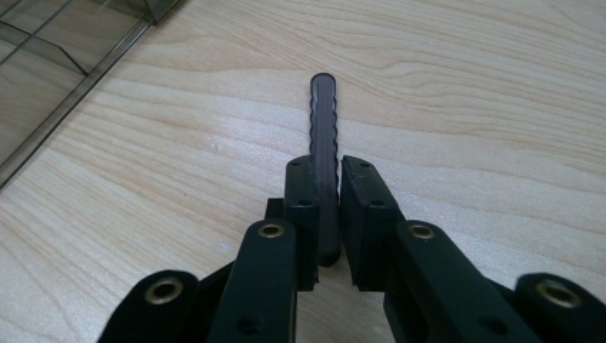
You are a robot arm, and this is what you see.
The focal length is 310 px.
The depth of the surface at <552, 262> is 4.2 inches.
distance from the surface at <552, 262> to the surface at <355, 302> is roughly 2.8 inches
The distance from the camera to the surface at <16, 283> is 4.2 inches.
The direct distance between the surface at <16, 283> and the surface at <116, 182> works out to 1.8 inches.
